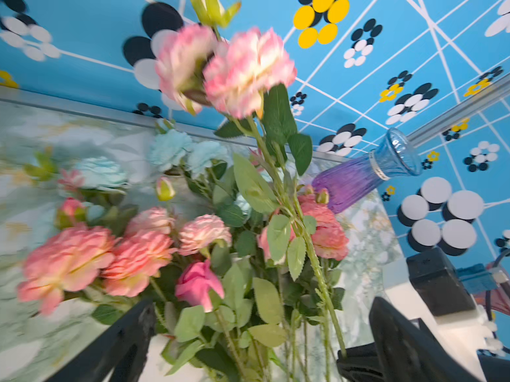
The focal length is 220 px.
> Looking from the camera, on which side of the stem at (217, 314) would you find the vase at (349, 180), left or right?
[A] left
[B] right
B
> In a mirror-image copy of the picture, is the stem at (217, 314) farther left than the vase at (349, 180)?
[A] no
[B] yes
A
